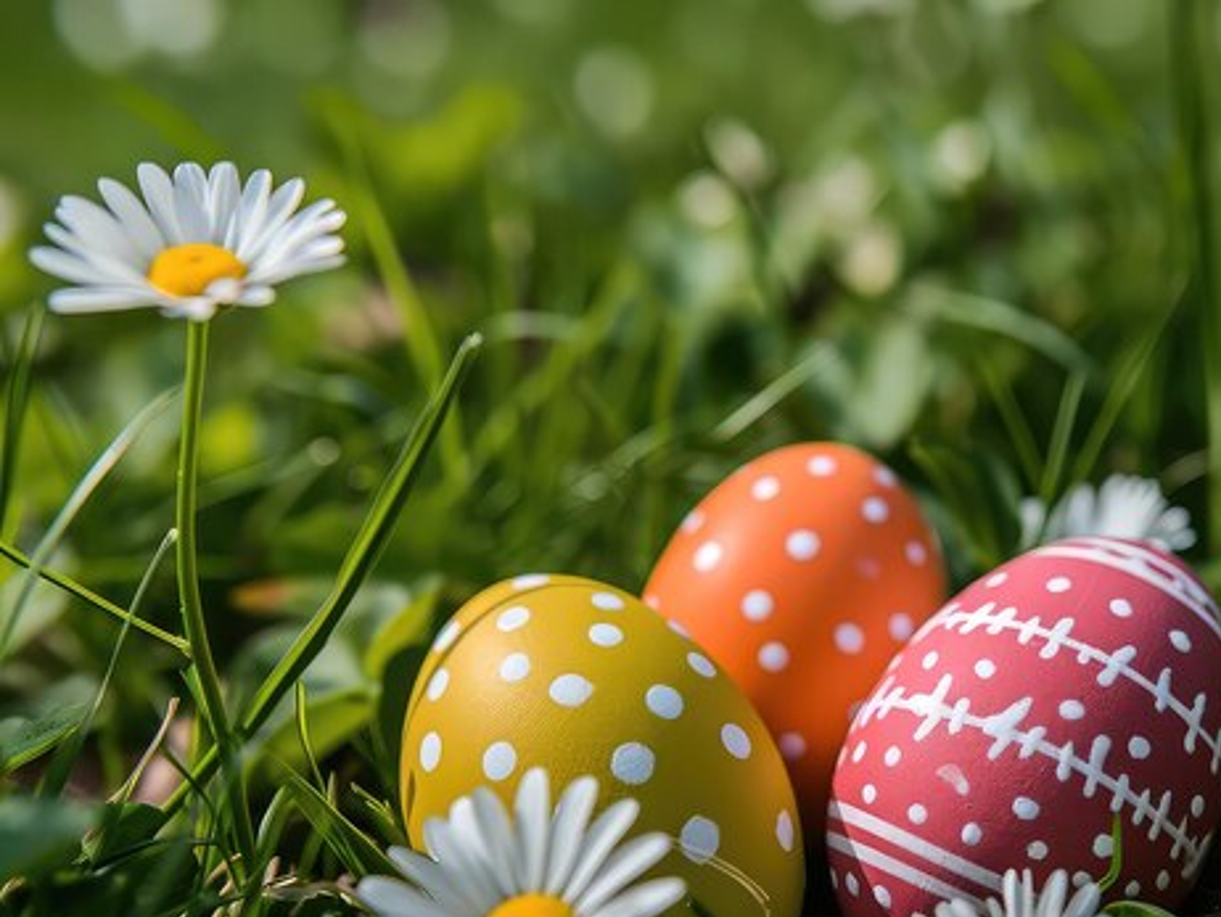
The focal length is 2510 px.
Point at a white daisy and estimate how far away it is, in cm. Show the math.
Pixel: (186, 241)
Endpoints: (30, 257), (342, 223)
Size in the image = √((342 − 30)² + (257 − 223)²) = 314 px
Actual size ≈ 3.3 cm
Depth = focal length × actual size / size in the image = 2510 × 3.3 / 314 = 26.4 cm
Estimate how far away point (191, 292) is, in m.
0.262
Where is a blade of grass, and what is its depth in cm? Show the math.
Pixel: (366, 540)
Endpoints: (249, 730), (482, 339)
Size in the image = √((482 − 249)² + (730 − 339)²) = 455 px
Actual size ≈ 5.1 cm
Depth = focal length × actual size / size in the image = 2510 × 5.1 / 455 = 28.1 cm
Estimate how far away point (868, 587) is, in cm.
31.2
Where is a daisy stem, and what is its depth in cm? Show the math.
Pixel: (191, 593)
Endpoints: (191, 323), (233, 868)
Size in the image = √((233 − 191)² + (868 − 323)²) = 547 px
Actual size ≈ 6.0 cm
Depth = focal length × actual size / size in the image = 2510 × 6.0 / 547 = 27.5 cm
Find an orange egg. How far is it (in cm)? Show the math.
Pixel: (802, 593)
Endpoints: (807, 445), (807, 836)
Size in the image = 836 − 445 = 391 px
Actual size ≈ 4.9 cm
Depth = focal length × actual size / size in the image = 2510 × 4.9 / 391 = 31.5 cm
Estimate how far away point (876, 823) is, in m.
0.285
